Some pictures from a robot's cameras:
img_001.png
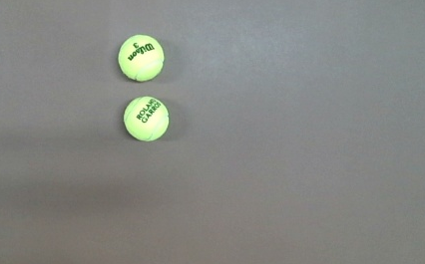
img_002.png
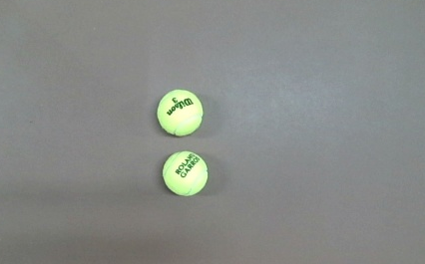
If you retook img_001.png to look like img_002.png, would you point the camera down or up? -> up
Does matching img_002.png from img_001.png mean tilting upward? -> yes
